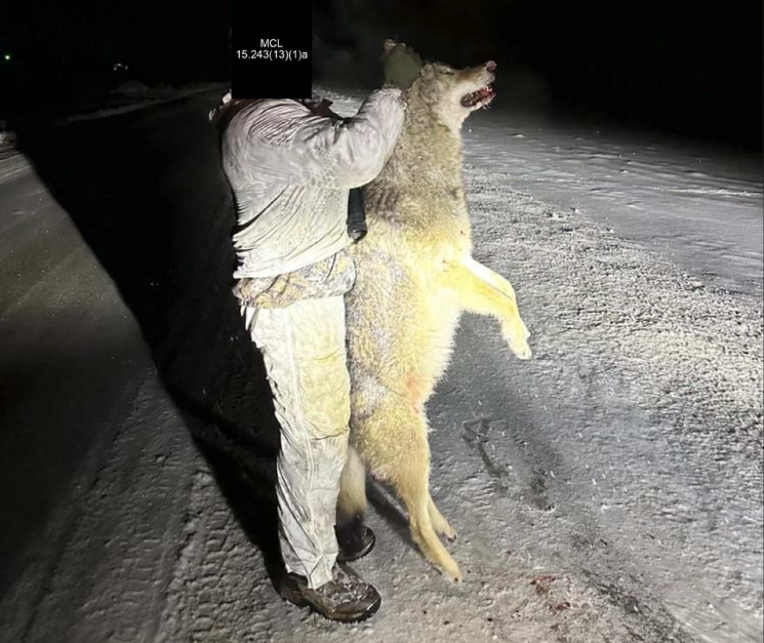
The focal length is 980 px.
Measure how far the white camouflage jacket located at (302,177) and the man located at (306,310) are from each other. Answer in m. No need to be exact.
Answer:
Around 0.4 m, point to point.
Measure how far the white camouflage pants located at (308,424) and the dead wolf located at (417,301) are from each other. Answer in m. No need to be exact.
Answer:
Around 0.5 m, point to point.
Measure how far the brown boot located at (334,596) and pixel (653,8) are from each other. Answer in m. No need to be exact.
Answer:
Around 1.9 m, point to point.
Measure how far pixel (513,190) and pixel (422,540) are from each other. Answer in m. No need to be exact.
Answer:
Around 1.5 m, point to point.
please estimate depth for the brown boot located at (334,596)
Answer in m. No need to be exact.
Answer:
The brown boot located at (334,596) sits about 3.1 m away.
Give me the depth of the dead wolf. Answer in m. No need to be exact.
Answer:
It's about 3.0 m away.
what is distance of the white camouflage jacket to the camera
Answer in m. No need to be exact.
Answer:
2.5 m or so.
